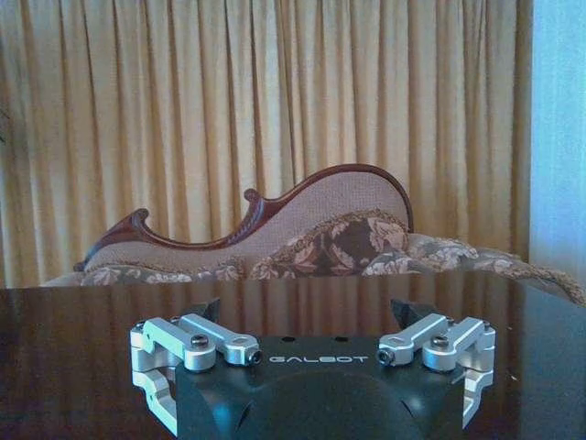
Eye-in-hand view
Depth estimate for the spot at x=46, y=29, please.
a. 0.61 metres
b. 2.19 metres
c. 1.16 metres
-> b
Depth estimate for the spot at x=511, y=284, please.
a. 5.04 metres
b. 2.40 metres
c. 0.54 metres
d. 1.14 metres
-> c
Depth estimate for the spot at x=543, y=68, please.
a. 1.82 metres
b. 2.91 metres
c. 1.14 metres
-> a
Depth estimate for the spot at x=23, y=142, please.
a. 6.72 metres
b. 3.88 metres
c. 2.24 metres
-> c
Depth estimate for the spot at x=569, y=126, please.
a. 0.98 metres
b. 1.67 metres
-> b
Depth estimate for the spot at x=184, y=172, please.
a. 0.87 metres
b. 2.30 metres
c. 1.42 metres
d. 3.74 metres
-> b
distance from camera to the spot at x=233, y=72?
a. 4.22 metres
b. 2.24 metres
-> b
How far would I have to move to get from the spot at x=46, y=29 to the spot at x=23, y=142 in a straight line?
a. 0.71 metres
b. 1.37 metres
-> a
